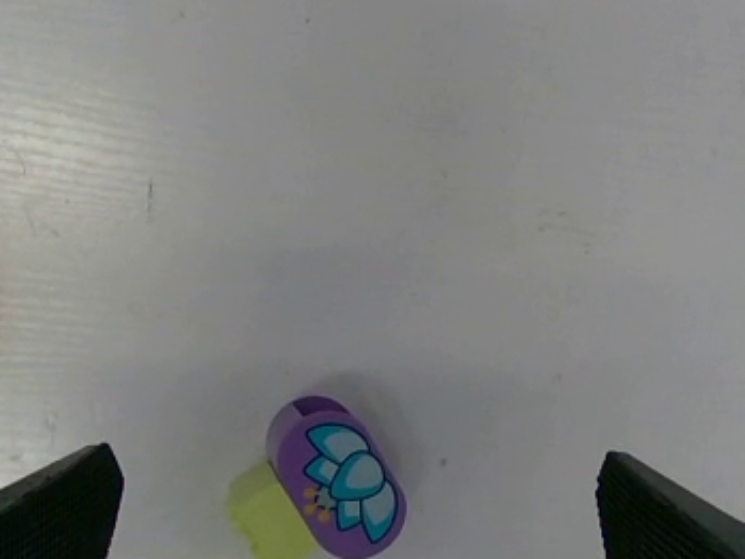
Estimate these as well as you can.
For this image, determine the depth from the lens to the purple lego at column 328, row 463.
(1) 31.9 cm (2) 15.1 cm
(1)
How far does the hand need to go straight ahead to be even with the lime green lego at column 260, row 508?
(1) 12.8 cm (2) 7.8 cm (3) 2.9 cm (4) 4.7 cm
(2)
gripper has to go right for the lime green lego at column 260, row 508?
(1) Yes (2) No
(2)
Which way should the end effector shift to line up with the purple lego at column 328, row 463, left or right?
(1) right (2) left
(2)
